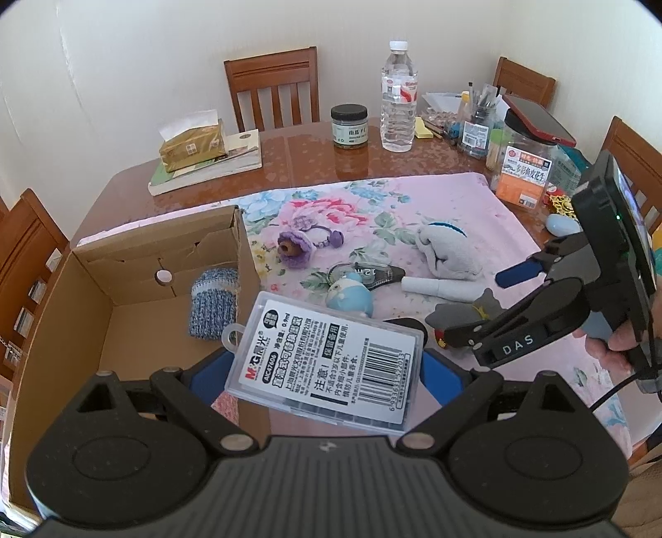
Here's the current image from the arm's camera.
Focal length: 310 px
additional distance pixel (x=87, y=179) beyond pixel (x=113, y=256) = 0.93 meters
depth of pixel (x=112, y=357) = 0.29 meters
pixel (x=376, y=294) depth (from camera) = 0.33 meters
